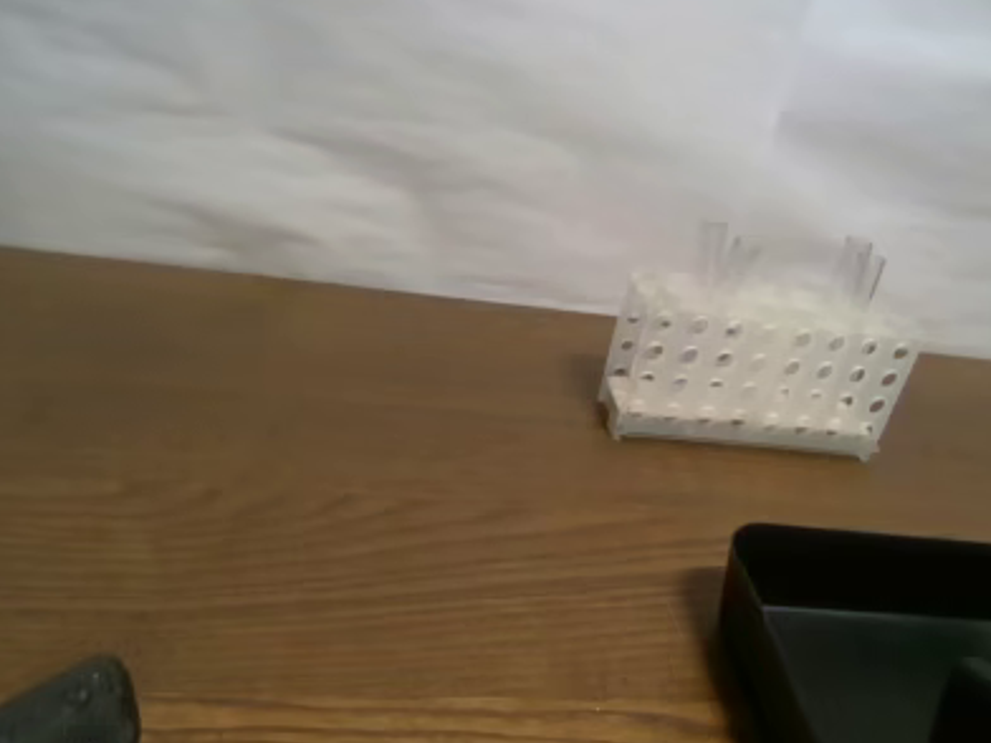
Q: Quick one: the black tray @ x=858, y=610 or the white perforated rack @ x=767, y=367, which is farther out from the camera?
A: Of the white perforated rack @ x=767, y=367 and the black tray @ x=858, y=610, the one sitting further away is the white perforated rack.
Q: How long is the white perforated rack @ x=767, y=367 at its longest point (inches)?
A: At full length, the white perforated rack @ x=767, y=367 measures close to 7.3in.
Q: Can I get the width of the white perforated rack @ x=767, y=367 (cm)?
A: From the image, the width of the white perforated rack @ x=767, y=367 is estimated at 9.5cm.
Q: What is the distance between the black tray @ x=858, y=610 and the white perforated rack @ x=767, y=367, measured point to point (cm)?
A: Straight-line distance, the black tray @ x=858, y=610 to the white perforated rack @ x=767, y=367: 15.2cm.
